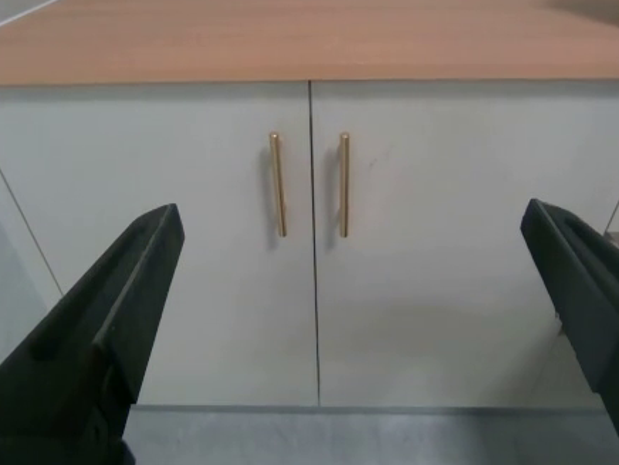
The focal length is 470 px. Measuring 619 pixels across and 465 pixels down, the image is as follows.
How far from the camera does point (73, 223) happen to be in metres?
0.642

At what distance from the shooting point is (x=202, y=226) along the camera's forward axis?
634mm

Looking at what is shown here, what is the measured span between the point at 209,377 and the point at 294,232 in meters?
0.380

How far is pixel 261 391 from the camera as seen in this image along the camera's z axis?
87.9 centimetres

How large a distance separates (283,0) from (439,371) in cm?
67.8

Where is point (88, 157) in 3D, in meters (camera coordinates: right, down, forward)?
(-0.272, -0.093, 0.574)

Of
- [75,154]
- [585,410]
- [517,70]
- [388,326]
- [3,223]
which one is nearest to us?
[517,70]

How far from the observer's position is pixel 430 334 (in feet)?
2.500

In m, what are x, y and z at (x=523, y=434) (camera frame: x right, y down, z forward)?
(0.444, 0.420, 0.946)

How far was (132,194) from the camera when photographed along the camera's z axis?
1.983ft

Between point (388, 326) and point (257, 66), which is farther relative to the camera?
point (388, 326)

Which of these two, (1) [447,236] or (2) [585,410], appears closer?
(1) [447,236]

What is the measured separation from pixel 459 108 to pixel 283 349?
1.607 ft

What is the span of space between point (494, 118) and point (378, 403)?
1.964ft

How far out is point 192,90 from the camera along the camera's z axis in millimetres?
513

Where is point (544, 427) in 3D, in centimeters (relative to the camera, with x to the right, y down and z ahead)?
(49.3, 40.8, 95.3)

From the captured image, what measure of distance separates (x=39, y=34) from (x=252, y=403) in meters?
0.700

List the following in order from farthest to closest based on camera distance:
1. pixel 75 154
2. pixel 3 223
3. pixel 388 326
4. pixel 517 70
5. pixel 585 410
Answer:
pixel 585 410, pixel 388 326, pixel 3 223, pixel 75 154, pixel 517 70

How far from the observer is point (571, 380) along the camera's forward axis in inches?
32.55

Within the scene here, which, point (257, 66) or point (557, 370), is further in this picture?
point (557, 370)

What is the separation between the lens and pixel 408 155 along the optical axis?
55.4cm

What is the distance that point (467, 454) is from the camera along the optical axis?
921 mm

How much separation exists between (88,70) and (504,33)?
1.590 feet
